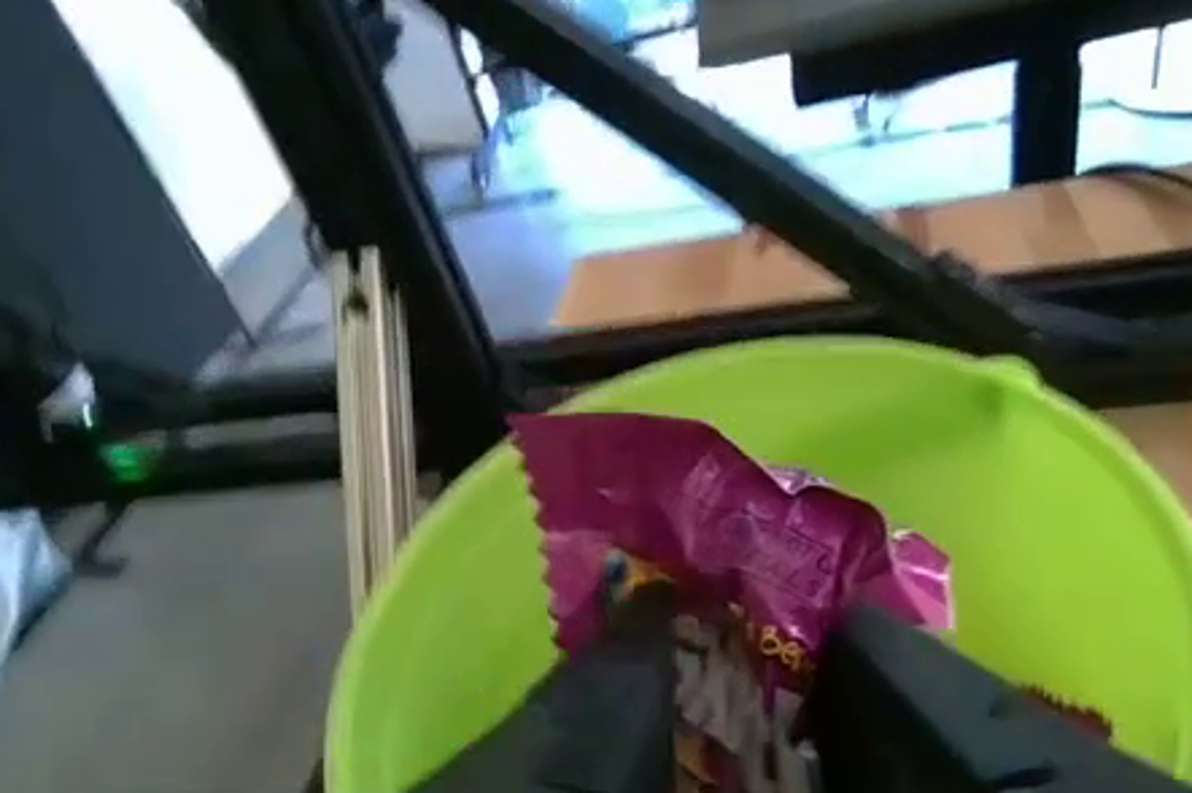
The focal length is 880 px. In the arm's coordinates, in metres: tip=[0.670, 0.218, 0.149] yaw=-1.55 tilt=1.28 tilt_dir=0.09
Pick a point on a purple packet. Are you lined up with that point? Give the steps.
Purple packet: pixel (721, 565)
Going straight down, the gripper lands at: (757, 618)
Error right in the image ≈ -0.001 m
Error up in the image ≈ -0.006 m, ignoring height (the point only appears above the landing spot because of the viewpoint)
Image right, in the arm's axes = (cos(yaw), sin(yaw)) = (cos(-1.55), sin(-1.55)) = (0.021, -1.000)
Image up, in the arm's axes = (-sin(yaw), cos(yaw)) = (1.000, 0.021)
Move = error right × image right + error up × image up = -0.001 × (0.021, -1.000) + (-0.006) × (1.000, 0.021) = (-0.006, 0.001) m
Goal = tip + move = (0.670, 0.218) + (-0.006, 0.001) = (0.664, 0.219) m
Length of the move = √((-0.006)² + 0.001²) = 0.006 m
Lined up (within 0.02 m)? 0.006 < 0.02, so yes
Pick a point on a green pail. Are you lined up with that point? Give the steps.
Green pail: pixel (1088, 494)
Going straight down, the gripper lands at: (757, 618)
Error right in the image ≈ 0.060 m
Error up in the image ≈ 0.052 m
Image right, in the arm's axes = (cos(yaw), sin(yaw)) = (cos(-1.55), sin(-1.55)) = (0.021, -1.000)
Image up, in the arm's axes = (-sin(yaw), cos(yaw)) = (1.000, 0.021)
Move = error right × image right + error up × image up = 0.060 × (0.021, -1.000) + 0.052 × (1.000, 0.021) = (0.053, -0.059) m
Goal = tip + move = (0.670, 0.218) + (0.053, -0.059) = (0.723, 0.159) m
Length of the move = √(0.053² + (-0.059)²) = 0.079 m
Lined up (within 0.02 m)? 0.079 ≥ 0.02, so no
